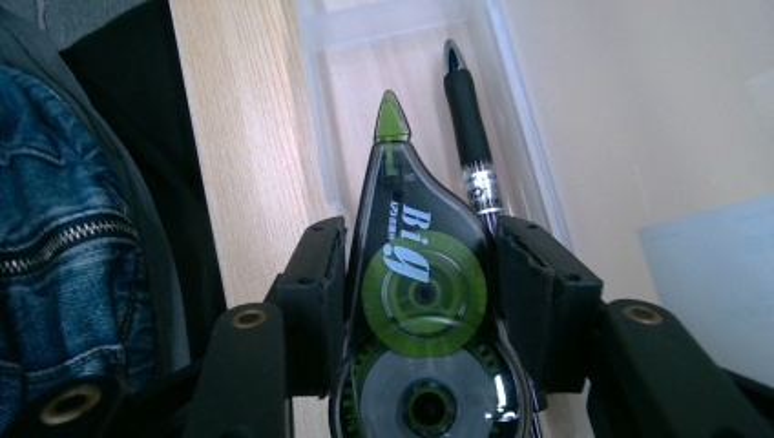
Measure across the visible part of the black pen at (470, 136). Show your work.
Real size ≈ 1.1 cm
Edge pixels: (456, 140), (485, 133)
Apparent size = √((485 - 456)² + (140 - 133)²) = 30 px
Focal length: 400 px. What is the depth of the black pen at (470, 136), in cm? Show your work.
Distance = focal length · real size / apparent size = 400 · 1.1 / 30 = 14.7 cm
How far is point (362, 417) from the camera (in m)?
0.082
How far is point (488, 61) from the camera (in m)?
0.165
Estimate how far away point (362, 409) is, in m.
0.083
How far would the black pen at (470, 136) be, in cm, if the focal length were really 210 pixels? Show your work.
Distance = focal length · real size / apparent size = 210 · 1.1 / 30 = 7.7 cm
